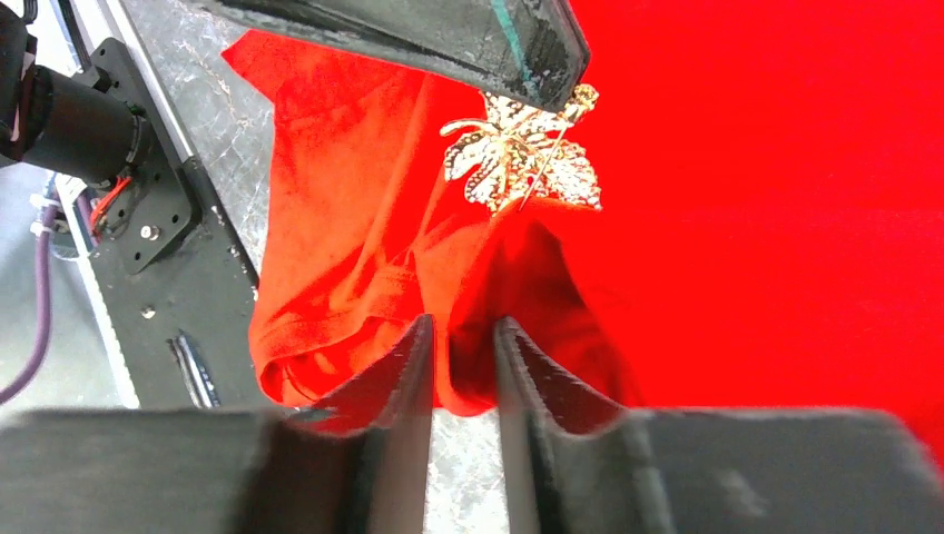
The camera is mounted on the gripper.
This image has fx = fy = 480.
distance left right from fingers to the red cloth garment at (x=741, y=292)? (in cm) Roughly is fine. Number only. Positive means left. -10
